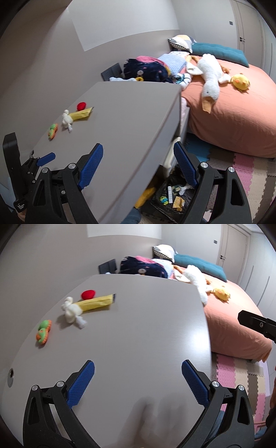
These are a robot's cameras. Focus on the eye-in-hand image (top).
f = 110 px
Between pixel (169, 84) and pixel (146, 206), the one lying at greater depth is pixel (146, 206).
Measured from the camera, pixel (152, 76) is 56.6 cm away.
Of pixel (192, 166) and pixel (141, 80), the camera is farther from pixel (141, 80).
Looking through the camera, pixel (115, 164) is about 20.4 cm away.
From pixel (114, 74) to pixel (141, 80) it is 23.4 cm.
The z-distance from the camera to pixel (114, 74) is 69.3 cm.
